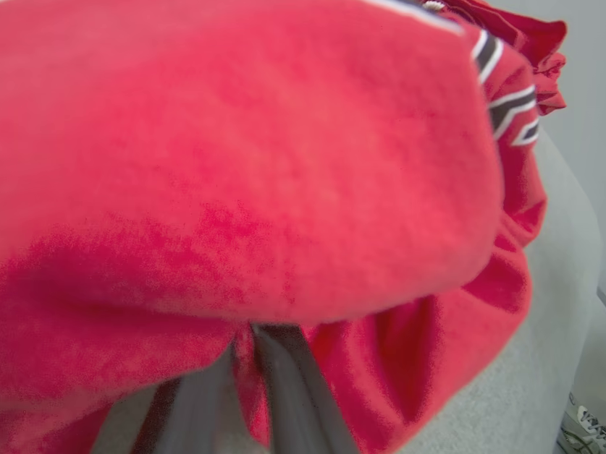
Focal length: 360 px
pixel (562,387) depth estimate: 25 centimetres
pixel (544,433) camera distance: 22 centimetres
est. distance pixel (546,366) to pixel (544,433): 4 centimetres
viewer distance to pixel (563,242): 34 centimetres
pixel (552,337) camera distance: 26 centimetres
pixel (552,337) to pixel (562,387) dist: 3 centimetres
